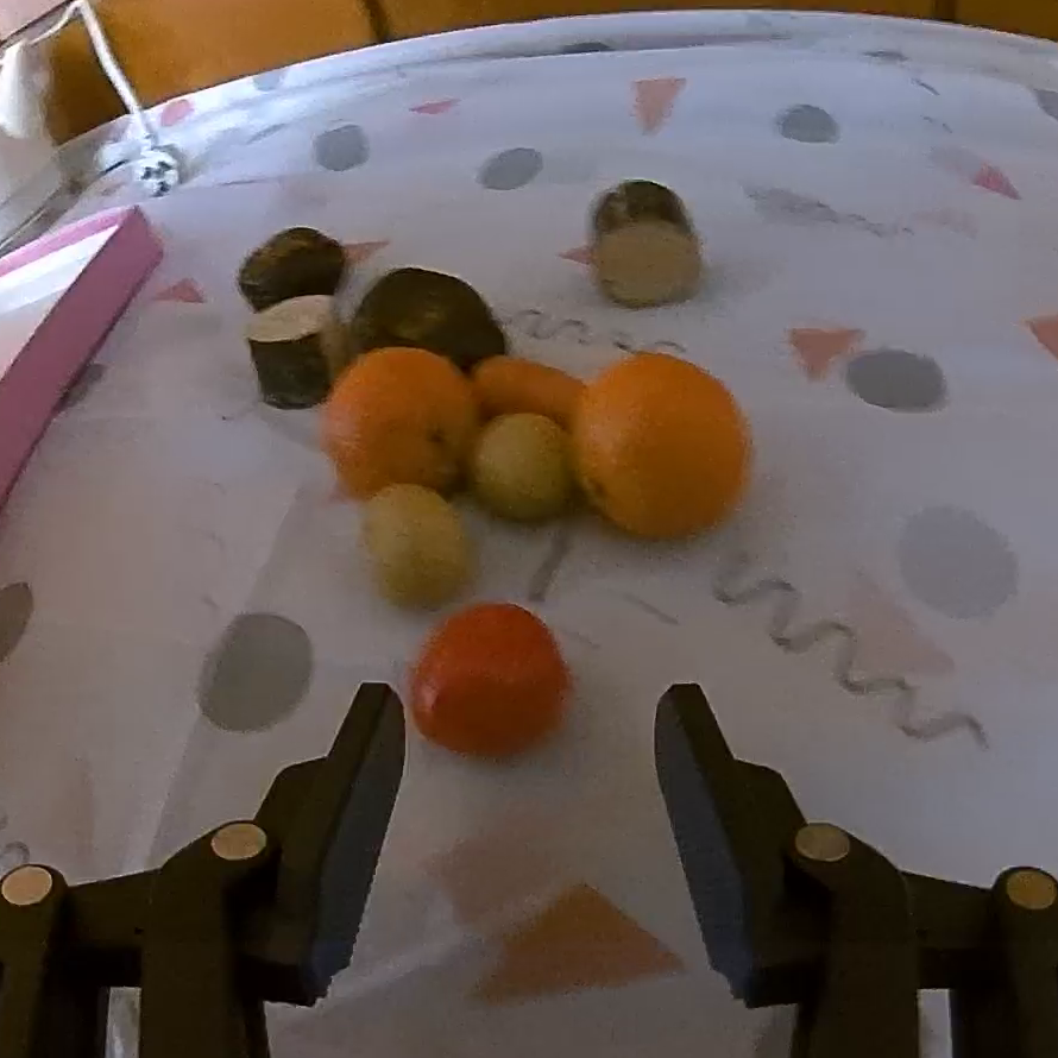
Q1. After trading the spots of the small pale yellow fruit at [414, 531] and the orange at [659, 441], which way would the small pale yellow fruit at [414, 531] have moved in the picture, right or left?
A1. Right.

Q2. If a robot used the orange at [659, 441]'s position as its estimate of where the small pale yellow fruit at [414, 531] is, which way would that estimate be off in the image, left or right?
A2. Right.

